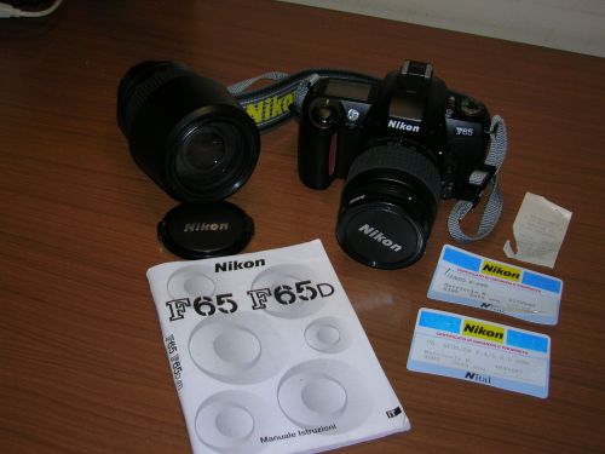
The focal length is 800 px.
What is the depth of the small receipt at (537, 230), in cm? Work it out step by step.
Opposite edges: (544, 197), (520, 261)
Actual span ≈ 5.1 cm
Apparent span = √((544 − 520)² + (261 − 197)²) = 68 px
Distance = focal length × actual span / apparent span = 800 × 5.1 / 68 = 60.0 cm
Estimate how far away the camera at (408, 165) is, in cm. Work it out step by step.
Opposite edges: (407, 61), (407, 267)
Actual span ≈ 14.6 cm
Apparent span = 267 − 61 = 206 px
Distance = focal length × actual span / apparent span = 800 × 14.6 / 206 = 56.7 cm
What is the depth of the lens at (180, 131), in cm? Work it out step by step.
Opposite edges: (120, 131), (259, 132)
Actual span ≈ 10.6 cm
Apparent span = √((259 − 120)² + (132 − 131)²) = 139 px
Distance = focal length × actual span / apparent span = 800 × 10.6 / 139 = 61.0 cm
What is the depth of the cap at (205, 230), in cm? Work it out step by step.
Opposite edges: (157, 233), (254, 226)
Actual span ≈ 6.9 cm
Apparent span = √((254 − 157)² + (233 − 226)²) = 97 px
Distance = focal length × actual span / apparent span = 800 × 6.9 / 97 = 56.9 cm
